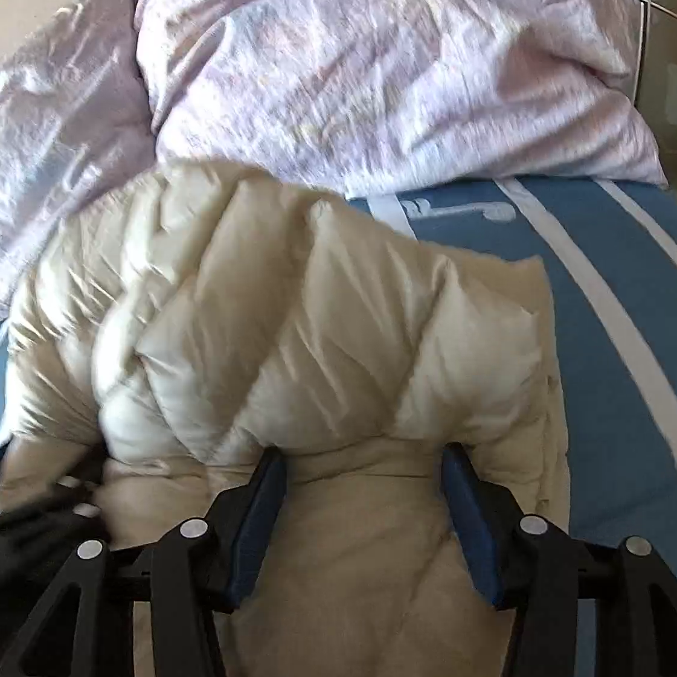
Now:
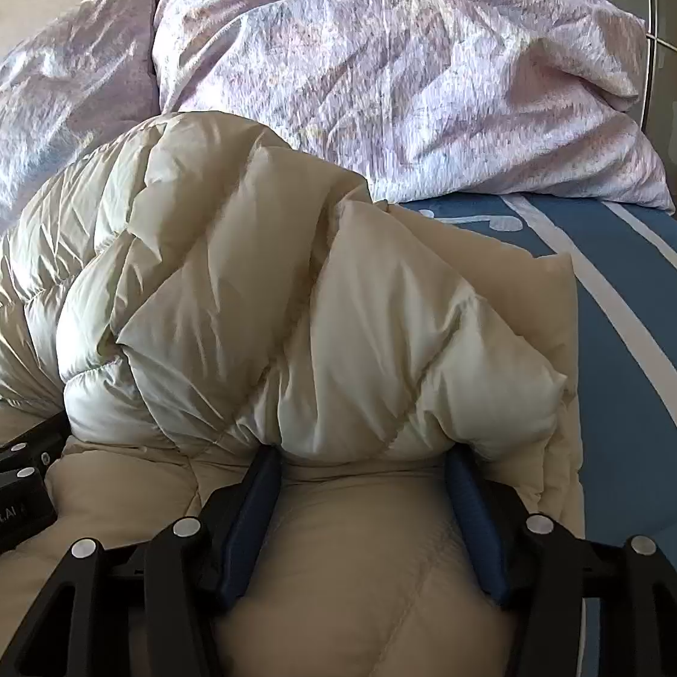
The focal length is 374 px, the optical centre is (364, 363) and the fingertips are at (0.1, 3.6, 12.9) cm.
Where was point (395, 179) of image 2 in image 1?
[390, 171]
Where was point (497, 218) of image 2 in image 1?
[491, 206]
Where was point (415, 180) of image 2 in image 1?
[410, 171]
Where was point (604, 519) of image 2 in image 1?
[585, 502]
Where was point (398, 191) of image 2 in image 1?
[394, 182]
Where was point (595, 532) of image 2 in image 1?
[575, 512]
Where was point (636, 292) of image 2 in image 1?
[623, 279]
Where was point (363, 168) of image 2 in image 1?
[359, 162]
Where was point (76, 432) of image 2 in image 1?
[110, 451]
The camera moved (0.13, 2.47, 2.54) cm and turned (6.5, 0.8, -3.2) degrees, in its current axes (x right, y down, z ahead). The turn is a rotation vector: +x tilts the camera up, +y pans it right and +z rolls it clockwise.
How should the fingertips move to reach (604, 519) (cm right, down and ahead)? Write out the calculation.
In image 1: (585, 502)
Lens distortion: too large to triangulate
Estimated depth ~ 12.1 cm
Right of the camera ~ 9.9 cm
Down from the camera ~ 6.4 cm
From the fingertips = (right, down, depth) - fingertips = (9.9, 6.4, 12.1) - (0.1, 3.6, 12.9) = (9.8, 2.8, -0.8) cm
Between the fingers? no
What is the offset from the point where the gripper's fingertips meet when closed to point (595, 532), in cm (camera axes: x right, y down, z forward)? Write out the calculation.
In image 1: (575, 512)
Lens distortion: too large to triangulate
Estimated depth ~ 11.8 cm
Right of the camera ~ 9.3 cm
Down from the camera ~ 6.8 cm
From the fingertips = (right, down, depth) - fingertips = (9.3, 6.8, 11.8) - (0.1, 3.6, 12.9) = (9.2, 3.2, -1.1) cm
Between the fingers? no
